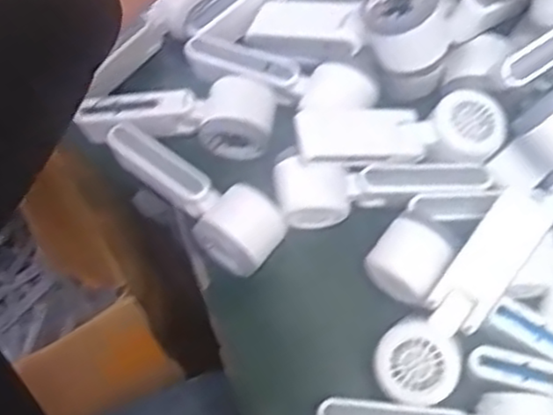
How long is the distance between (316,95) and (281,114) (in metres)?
0.05

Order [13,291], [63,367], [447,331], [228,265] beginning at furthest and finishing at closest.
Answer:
[13,291], [63,367], [228,265], [447,331]

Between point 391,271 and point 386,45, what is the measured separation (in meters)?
0.18

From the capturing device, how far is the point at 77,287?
88.5 centimetres

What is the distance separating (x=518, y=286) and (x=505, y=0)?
0.712ft

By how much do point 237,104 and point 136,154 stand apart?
9.5cm

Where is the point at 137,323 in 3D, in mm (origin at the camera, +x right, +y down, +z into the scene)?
(-152, 127, 768)

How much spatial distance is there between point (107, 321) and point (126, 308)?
0.02 meters

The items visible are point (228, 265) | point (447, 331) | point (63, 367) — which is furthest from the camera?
point (63, 367)

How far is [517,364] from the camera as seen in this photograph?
1.654ft

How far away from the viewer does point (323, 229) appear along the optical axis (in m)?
0.57

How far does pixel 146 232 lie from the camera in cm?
87.6

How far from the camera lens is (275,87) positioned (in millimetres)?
596

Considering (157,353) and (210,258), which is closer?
(210,258)

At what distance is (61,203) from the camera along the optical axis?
0.83m

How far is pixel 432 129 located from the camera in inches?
22.11

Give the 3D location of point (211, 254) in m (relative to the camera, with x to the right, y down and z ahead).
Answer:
(-0.052, 0.038, 0.567)

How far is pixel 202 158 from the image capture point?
62.8cm

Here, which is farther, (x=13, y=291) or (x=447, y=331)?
(x=13, y=291)

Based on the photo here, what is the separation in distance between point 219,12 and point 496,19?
0.23 m

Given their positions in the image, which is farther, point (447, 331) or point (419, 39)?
point (419, 39)

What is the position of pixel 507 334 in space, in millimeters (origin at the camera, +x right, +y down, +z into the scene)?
(165, 91, 509)

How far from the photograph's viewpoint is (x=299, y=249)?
575 mm
